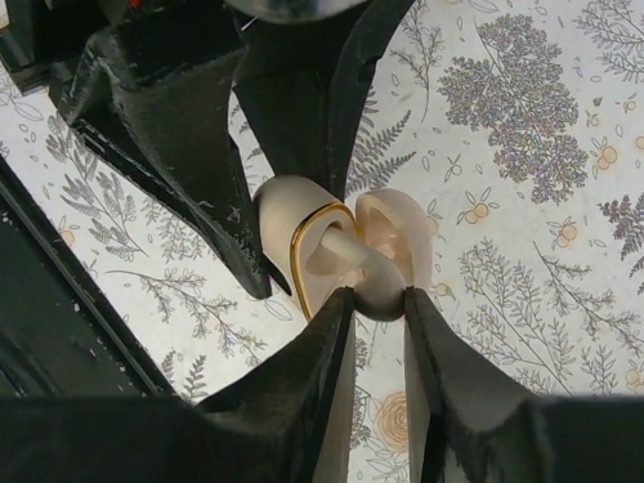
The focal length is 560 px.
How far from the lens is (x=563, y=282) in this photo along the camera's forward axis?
1.171 ft

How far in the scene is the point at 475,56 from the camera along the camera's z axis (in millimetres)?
365

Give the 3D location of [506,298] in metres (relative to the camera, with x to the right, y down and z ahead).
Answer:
(0.123, 0.037, 0.359)

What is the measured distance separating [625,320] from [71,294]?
1.199 ft

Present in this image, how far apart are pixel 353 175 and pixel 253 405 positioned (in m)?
0.30

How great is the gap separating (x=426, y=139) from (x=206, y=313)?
0.18m

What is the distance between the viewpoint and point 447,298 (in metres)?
0.36

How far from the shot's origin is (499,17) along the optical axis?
1.195 ft

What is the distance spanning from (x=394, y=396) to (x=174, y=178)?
0.905ft

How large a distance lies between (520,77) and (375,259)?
0.901ft

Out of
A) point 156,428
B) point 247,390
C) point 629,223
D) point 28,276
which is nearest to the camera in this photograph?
point 156,428

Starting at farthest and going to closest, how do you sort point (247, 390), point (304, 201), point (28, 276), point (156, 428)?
point (28, 276) → point (304, 201) → point (247, 390) → point (156, 428)

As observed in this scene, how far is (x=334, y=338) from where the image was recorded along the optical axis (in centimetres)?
10.5

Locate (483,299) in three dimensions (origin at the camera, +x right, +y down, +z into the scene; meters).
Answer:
(0.107, 0.038, 0.361)

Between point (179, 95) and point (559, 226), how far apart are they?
12.63 inches

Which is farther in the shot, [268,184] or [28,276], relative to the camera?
[28,276]

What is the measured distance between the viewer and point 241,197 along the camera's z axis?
14.5 cm

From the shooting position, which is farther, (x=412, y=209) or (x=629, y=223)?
(x=629, y=223)

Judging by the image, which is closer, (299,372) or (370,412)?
(299,372)

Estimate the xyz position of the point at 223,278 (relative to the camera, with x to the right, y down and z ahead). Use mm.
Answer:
(-63, 24, 374)

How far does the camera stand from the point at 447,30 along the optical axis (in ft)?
1.20

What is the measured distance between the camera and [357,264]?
14.6cm

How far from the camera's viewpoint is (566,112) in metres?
0.36
